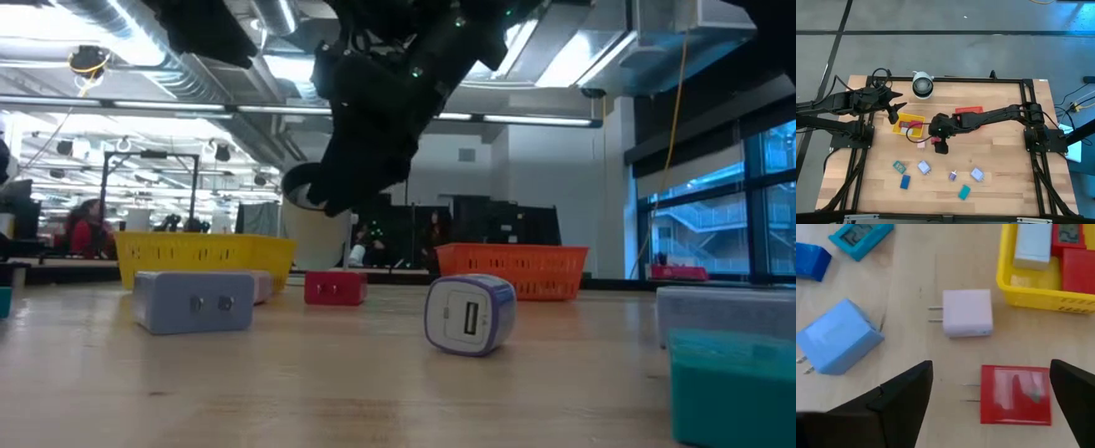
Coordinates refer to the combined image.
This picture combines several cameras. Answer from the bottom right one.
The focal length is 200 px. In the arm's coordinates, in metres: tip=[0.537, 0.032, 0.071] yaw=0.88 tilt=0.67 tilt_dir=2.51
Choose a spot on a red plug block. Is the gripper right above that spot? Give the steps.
Red plug block: pixel (1016, 394)
Spot straight below the gripper: (990, 378)
Error right in the picture ≈ 0.019 m
Error up in the picture ≈ -0.012 m
Picture right, in the arm's axes = (cos(yaw), sin(yaw)) = (cos(0.88), sin(0.88)) = (0.637, 0.771)
Picture up, in the arm's axes = (-sin(yaw), cos(yaw)) = (-0.771, 0.637)
Move = error right × picture right + error up × picture up = 0.019 × (0.637, 0.771) + (-0.012) × (-0.771, 0.637) = (0.021, 0.007) m
Goal = tip + move = (0.537, 0.032) + (0.021, 0.007) = (0.558, 0.039) m
Length of the move = √(0.021² + 0.007²) = 0.022 m
Lined up (within 0.02 m)? 0.022 ≥ 0.02, so no
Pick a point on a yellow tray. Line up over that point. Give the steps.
Yellow tray: pixel (1075, 303)
Spot straight below the gripper: (990, 378)
Error right in the picture ≈ 0.071 m
Error up in the picture ≈ 0.060 m
Picture right, in the arm's axes = (cos(yaw), sin(yaw)) = (cos(0.88), sin(0.88)) = (0.637, 0.771)
Picture up, in the arm's axes = (-sin(yaw), cos(yaw)) = (-0.771, 0.637)
Move = error right × picture right + error up × picture up = 0.071 × (0.637, 0.771) + 0.060 × (-0.771, 0.637) = (-0.001, 0.093) m
Goal = tip + move = (0.537, 0.032) + (-0.001, 0.093) = (0.536, 0.125) m
Length of the move = √((-0.001)² + 0.093²) = 0.093 m
Lined up before the move (within 0.02 m)? 0.093 ≥ 0.02, so no
